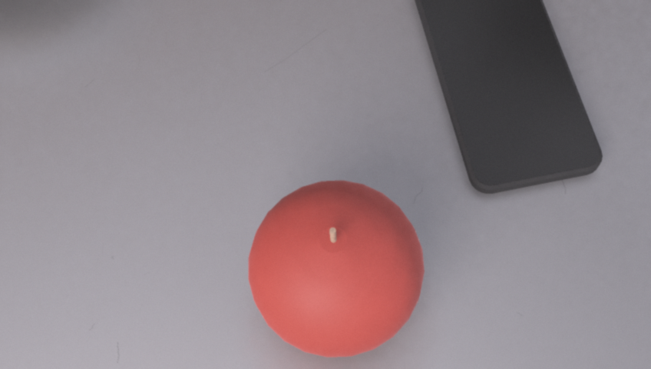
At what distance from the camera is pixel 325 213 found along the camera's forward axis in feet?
1.018

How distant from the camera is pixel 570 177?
0.386m

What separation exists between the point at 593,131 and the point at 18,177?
30.5cm

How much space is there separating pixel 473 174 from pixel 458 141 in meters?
0.022

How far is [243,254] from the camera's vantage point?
0.379 m

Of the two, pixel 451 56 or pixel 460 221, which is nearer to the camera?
pixel 460 221

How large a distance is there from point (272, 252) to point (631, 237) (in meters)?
0.186

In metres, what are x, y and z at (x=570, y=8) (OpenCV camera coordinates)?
(0.141, -0.101, 0.433)

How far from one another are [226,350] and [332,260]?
0.091 meters

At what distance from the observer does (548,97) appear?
1.312 ft

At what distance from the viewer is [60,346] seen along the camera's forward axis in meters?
0.363

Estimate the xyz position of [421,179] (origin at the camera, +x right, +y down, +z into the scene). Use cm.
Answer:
(5.0, -0.3, 39.2)

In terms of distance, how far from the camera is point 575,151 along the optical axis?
15.20 inches

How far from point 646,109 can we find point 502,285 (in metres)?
0.129

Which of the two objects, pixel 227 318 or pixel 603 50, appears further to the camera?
pixel 603 50

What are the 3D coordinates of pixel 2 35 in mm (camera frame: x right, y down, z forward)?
(-189, -87, 441)

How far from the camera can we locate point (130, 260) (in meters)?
0.380

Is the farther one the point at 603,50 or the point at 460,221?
the point at 603,50

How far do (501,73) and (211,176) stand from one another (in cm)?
16.6

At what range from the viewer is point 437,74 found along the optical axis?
41.4cm

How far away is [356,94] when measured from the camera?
1.361 ft
